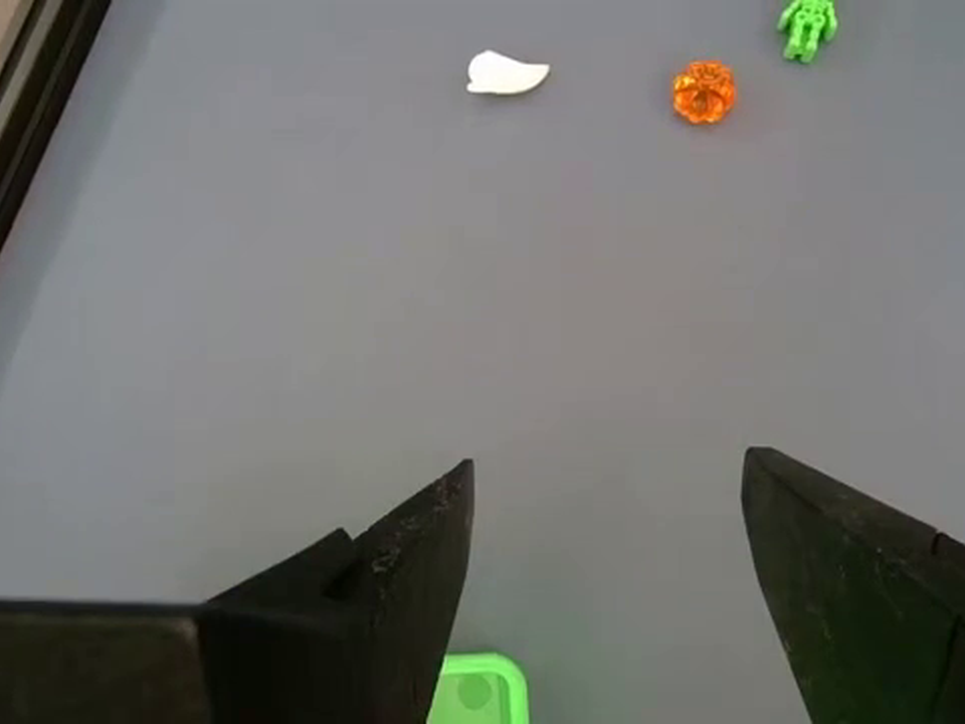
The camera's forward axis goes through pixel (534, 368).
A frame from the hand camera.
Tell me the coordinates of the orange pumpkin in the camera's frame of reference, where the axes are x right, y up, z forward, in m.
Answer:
(0.065, 0.111, 0.249)
